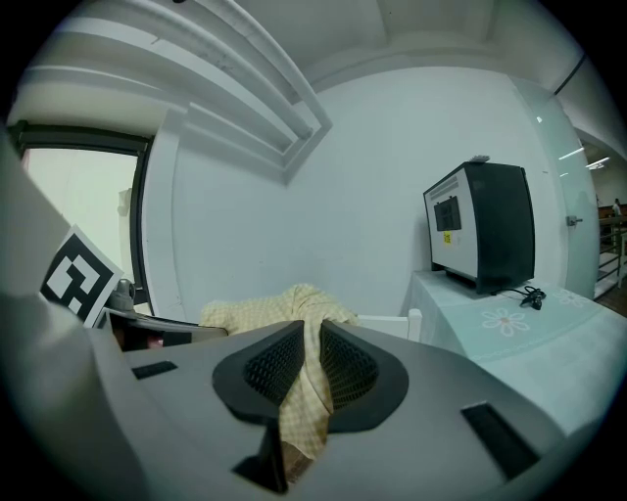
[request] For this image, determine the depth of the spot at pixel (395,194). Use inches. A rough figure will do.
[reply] That's 36 in.
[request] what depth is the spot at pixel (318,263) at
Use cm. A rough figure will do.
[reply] Roughly 121 cm from the viewpoint.
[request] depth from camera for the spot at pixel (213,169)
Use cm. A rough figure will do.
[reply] About 71 cm from the camera.
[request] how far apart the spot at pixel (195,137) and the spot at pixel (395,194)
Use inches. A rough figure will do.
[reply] 52 in or so.
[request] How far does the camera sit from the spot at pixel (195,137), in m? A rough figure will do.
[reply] 0.59 m.
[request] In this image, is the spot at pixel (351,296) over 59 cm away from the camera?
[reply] yes
